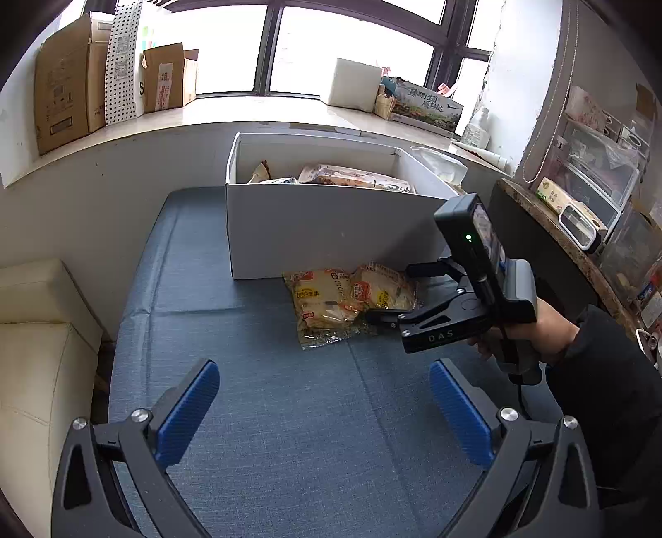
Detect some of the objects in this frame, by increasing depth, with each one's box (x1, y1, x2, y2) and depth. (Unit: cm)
white cardboard box: [226, 133, 457, 279]; 24.8 cm
white cardboard box: [320, 58, 382, 113]; 62.7 cm
white plastic bottle: [461, 106, 490, 149]; 64.2 cm

